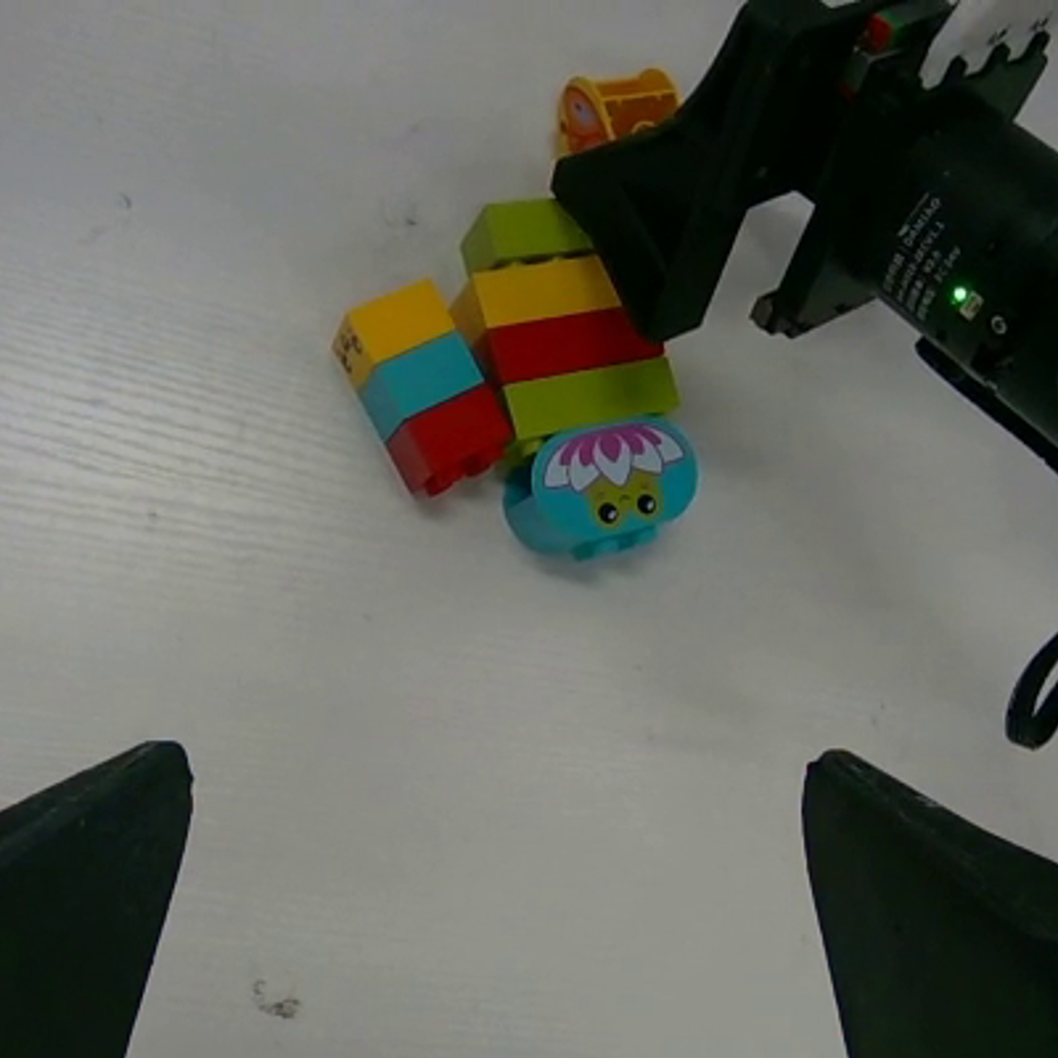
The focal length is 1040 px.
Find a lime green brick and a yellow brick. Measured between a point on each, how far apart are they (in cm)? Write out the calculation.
Lime green brick: at (546, 408), depth ≈ 34.4 cm
Yellow brick: at (387, 329), depth ≈ 33.0 cm
Difference across the image ≈ 5.5 cm
Depth difference = 34.4 - 33.0 = 1.4 cm
Straight-line distance = √(difference across the image² + depth difference²) = √(5.5² + 1.4²) = 5.7 cm
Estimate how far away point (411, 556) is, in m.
0.36
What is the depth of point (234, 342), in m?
0.34
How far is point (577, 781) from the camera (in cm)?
37.1
